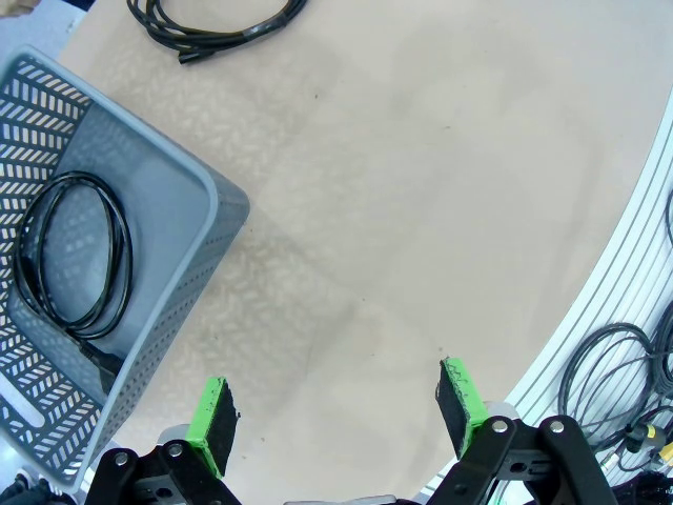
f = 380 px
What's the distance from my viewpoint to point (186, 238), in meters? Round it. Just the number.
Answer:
0.32
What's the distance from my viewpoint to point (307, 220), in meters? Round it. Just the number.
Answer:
0.32
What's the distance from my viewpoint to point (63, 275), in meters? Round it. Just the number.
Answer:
0.32
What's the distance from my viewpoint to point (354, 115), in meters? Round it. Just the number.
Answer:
0.31
